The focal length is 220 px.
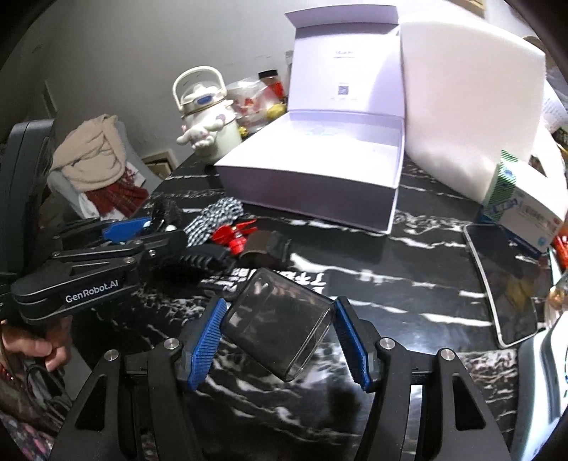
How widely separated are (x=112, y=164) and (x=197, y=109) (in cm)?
69.1

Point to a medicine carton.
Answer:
(522, 205)

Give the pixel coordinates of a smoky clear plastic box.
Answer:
(279, 329)

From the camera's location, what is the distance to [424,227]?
8.04 inches

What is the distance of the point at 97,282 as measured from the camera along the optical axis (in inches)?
3.13

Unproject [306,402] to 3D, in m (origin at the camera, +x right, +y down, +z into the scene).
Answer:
(0.019, 0.114, 0.124)

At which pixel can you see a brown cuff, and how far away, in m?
(264, 244), 0.179 m

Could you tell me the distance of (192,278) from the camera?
0.221m

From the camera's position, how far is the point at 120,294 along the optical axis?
9.3 cm

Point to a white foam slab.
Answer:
(468,92)

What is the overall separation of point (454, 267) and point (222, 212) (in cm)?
25.8

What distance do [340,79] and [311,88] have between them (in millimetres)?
58

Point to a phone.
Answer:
(503, 283)

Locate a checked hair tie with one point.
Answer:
(216, 220)

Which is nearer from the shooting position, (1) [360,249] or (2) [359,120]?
(1) [360,249]

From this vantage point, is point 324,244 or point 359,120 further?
point 359,120

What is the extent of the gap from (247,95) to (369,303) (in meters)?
0.481

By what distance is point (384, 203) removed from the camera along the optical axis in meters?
0.185

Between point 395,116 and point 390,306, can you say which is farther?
point 395,116

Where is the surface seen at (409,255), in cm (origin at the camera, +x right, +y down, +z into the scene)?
(12.7, 1.3, 18.6)

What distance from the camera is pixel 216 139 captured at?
34.4cm

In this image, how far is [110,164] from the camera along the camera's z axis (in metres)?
0.675

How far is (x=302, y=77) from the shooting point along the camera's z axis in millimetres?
338
